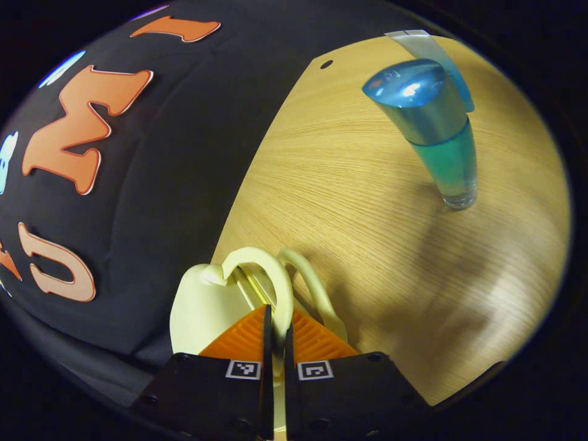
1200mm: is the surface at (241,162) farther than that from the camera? no
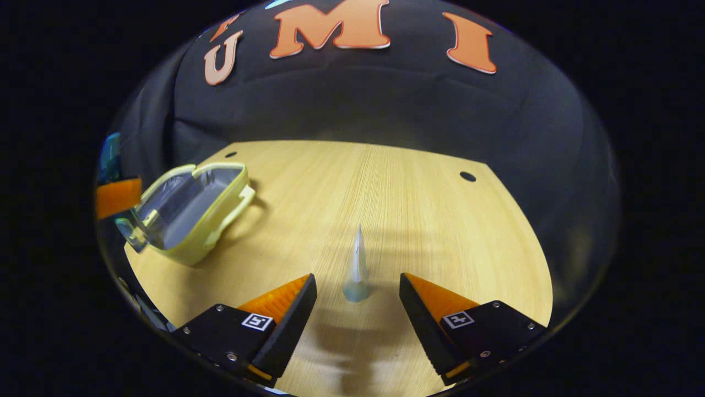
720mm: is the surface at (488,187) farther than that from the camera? no
